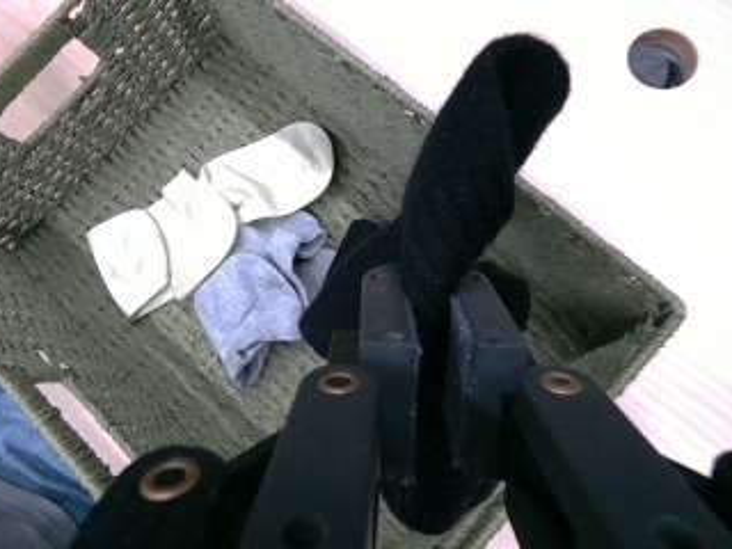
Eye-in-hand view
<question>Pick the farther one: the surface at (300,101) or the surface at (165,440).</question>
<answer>the surface at (300,101)</answer>
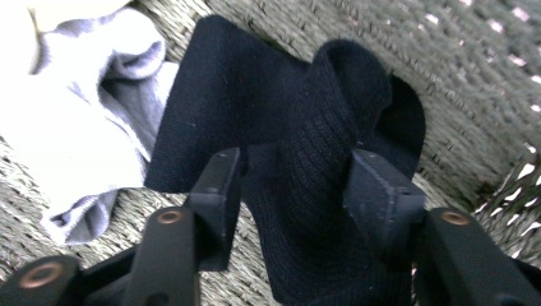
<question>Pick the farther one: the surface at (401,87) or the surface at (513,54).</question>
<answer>the surface at (401,87)</answer>
